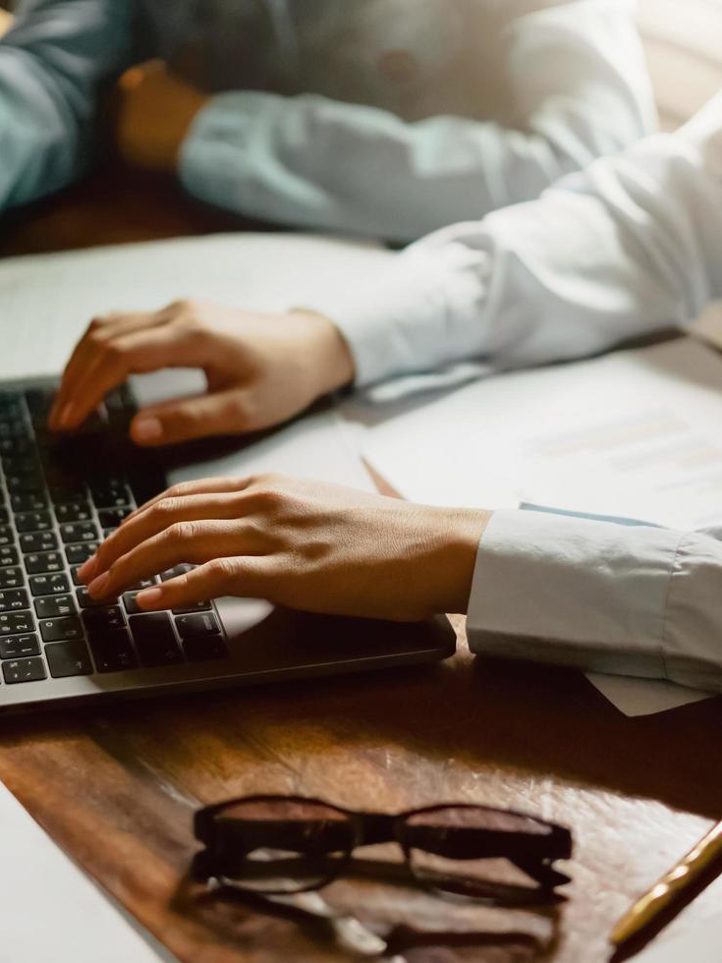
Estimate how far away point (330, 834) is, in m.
0.57
